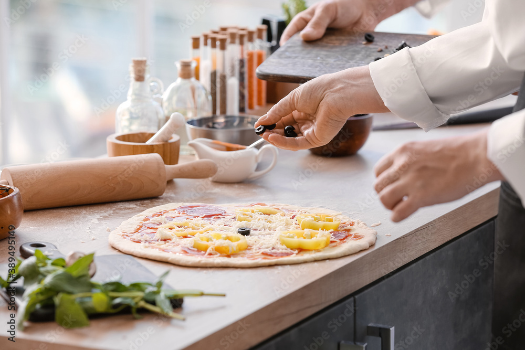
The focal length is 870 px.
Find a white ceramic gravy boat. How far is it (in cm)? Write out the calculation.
Position in the image: (233, 159)
Endpoints: (188, 145), (273, 167)
Size in pixels = √((273 - 188)² + (167 - 145)²) = 88 px
Physical size ≈ 12.7 cm
Depth = focal length × physical size / size in pixels = 870 × 12.7 / 88 = 125.6 cm
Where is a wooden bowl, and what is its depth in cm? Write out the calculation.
Position in the image: (142, 147)
Endpoints: (106, 142), (178, 150)
Size in pixels = √((178 - 106)² + (150 - 142)²) = 72 px
Physical size ≈ 10.5 cm
Depth = focal length × physical size / size in pixels = 870 × 10.5 / 72 = 126.9 cm
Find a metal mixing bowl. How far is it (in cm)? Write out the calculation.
Position in the image: (224, 128)
Endpoints: (186, 127), (260, 136)
Size in pixels = √((260 - 186)² + (136 - 127)²) = 75 px
Physical size ≈ 11.6 cm
Depth = focal length × physical size / size in pixels = 870 × 11.6 / 75 = 134.6 cm
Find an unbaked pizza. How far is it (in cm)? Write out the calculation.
Position in the image: (239, 234)
Endpoints: (111, 234), (376, 234)
Size in pixels = 376 - 111 = 265 px
Physical size ≈ 31.5 cm
Depth = focal length × physical size / size in pixels = 870 × 31.5 / 265 = 103.4 cm
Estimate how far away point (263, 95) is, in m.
1.721
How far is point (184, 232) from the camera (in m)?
1.040
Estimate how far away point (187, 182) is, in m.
1.267
